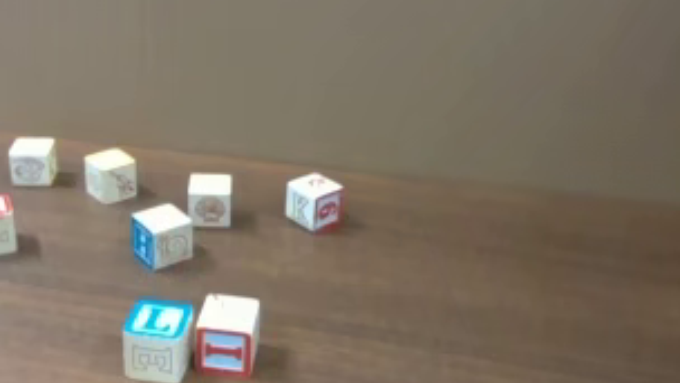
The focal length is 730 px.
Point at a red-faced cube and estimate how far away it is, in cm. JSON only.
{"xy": [224, 348], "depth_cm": 38.0}
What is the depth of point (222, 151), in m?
0.650
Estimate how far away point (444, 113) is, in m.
0.600
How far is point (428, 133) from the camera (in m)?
0.610
